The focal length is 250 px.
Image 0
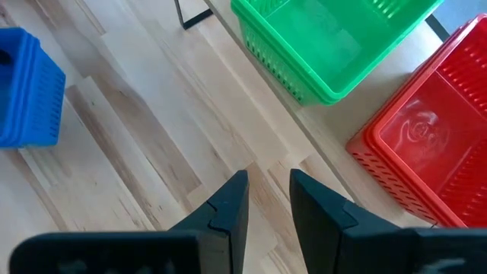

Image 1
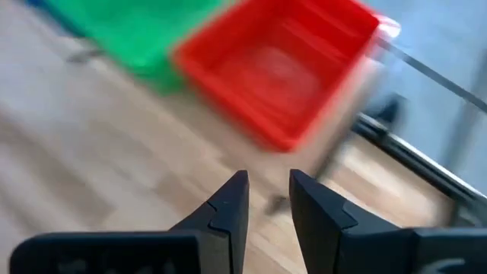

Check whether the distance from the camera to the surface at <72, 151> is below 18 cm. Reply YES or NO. NO.
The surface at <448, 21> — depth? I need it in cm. 168.9 cm.
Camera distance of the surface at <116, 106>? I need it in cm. 38.4 cm.
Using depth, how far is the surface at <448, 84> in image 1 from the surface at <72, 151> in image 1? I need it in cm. 193.0 cm.
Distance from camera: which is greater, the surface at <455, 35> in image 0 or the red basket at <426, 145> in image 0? The red basket at <426, 145> in image 0.
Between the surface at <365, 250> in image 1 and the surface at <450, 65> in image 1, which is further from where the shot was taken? The surface at <450, 65> in image 1.
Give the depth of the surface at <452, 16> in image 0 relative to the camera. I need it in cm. 28.4 cm.
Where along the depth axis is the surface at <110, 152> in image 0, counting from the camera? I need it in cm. 35.0 cm.
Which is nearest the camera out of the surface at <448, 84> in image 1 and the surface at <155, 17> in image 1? The surface at <155, 17> in image 1.
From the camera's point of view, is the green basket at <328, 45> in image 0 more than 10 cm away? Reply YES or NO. YES.
